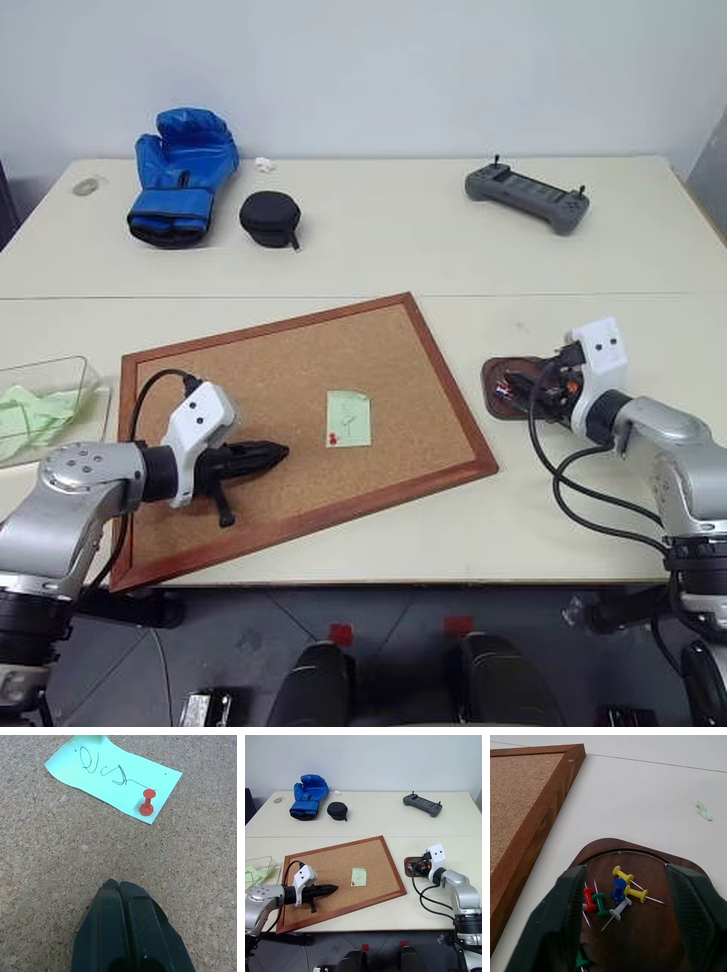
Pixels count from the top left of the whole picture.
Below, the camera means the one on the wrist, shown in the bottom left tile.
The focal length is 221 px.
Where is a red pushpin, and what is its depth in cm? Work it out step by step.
Pixel: (147, 802)
Endpoints: (145, 815), (149, 788)
Span in pixels = √((149 − 145)² + (815 − 788)²) = 27 px
Physical span ≈ 1.5 cm
Distance from the camera = focal length × physical span ÷ span in pixels = 221 × 1.5 ÷ 27 = 12.3 cm
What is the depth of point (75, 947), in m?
0.07
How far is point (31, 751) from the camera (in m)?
0.15
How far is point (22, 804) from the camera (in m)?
0.13
